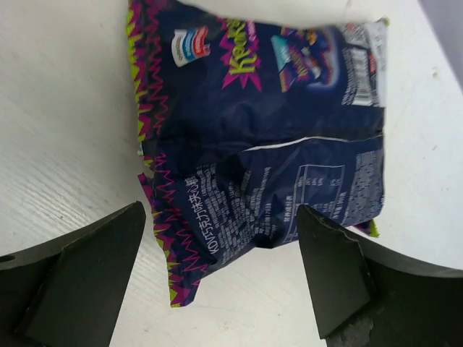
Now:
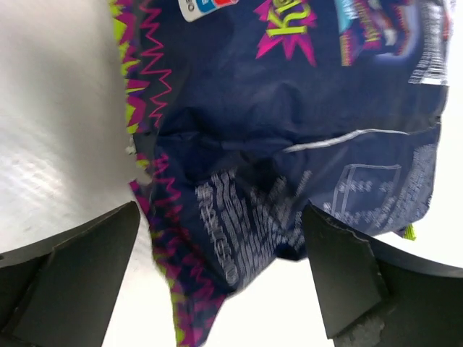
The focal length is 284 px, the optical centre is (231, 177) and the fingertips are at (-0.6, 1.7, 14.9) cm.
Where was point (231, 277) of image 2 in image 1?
[212, 249]
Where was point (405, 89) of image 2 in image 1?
[338, 108]
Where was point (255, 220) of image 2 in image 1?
[234, 209]
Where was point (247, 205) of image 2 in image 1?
[226, 196]
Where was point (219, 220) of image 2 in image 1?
[203, 205]
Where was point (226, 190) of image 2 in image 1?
[209, 182]
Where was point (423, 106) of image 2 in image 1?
[358, 121]
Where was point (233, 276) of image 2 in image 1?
[214, 248]
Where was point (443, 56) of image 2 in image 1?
[373, 85]
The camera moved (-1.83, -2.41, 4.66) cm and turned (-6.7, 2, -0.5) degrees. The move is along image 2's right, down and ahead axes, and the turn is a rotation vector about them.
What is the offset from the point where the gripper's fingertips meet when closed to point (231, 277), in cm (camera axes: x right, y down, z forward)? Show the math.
Same point in image 1: (212, 249)
Lens distortion: small
Without the rotation = (212, 249) rotated by (6.7, -2, 0.5) degrees = (202, 214)
Shift in y = 214 - 277 = -63 px
Pixels from centre = 214 - 177 = 37 px
Depth = (focal length * move down - pixels from centre * move ahead) / shift = (284 * (-2.41) - 37 * 4.66) / (-63) = (-684.44 - 172.42) / (-63) = -856.86 / (-63) = 13.6 cm
Right of the camera = (x - centre x) * depth / focal length = (231 - 231) * 13.6 / 284 = 0.0 cm
Down from the camera = (y - centre y) * depth / focal length = (277 - 177) * 13.6 / 284 = 4.8 cm
Offset = (right, down, depth) - fingertips = (0.0, 4.8, 13.6) - (-0.6, 1.7, 14.9) = (0.6, 3.1, -1.3) cm
If I closed now, would that point be between the fingertips? maybe
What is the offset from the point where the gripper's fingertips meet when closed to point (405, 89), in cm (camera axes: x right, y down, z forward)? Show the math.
Same point in image 1: (338, 108)
Lens distortion: small
Without the rotation = (338, 108) rotated by (6.7, -2, 0.5) degrees = (331, 74)
Shift in x = 331 - 405 = -74 px
Pixels from centre = 331 - 231 = 100 px
Depth = (focal length * move right - pixels from centre * move ahead) / shift = (284 * (-1.83) - 100 * 4.66) / (-74) = (-519.72 - 466) / (-74) = -985.72 / (-74) = 13.3 cm
Right of the camera = (x - centre x) * depth / focal length = (405 - 231) * 13.3 / 284 = 8.1 cm
Down from the camera = (y - centre y) * depth / focal length = (89 - 177) * 13.3 / 284 = -4.1 cm
Offset = (right, down, depth) - fingertips = (8.1, -4.1, 13.3) - (-0.6, 1.7, 14.9) = (8.7, -5.8, -1.6) cm
If I closed now, would that point be between the fingertips? no
